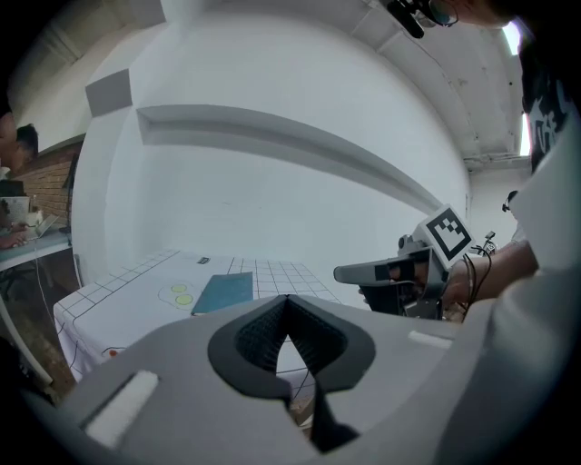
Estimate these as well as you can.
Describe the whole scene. A wide-angle view from a gripper with black jaws looks across a table with a white cloth marked with a dark grid, on which lies a flat teal rectangle. On the right, a hand is by another gripper-like device bearing a black-and-white square marker, and on the left a person is at another table. Behind are white walls, with a patch of brick on the left.
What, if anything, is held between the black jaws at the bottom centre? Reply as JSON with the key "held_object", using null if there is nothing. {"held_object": null}
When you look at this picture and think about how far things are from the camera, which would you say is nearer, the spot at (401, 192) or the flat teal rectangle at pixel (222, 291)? flat teal rectangle at pixel (222, 291)
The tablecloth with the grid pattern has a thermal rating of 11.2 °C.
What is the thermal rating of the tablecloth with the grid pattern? 11.2 °C
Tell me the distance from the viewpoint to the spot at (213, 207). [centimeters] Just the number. 64.9
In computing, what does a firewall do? A firewall monitors network traffic and blocks or allows it according to set security rules.
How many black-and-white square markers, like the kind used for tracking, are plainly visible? One
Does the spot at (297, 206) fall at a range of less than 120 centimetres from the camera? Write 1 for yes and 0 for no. 1
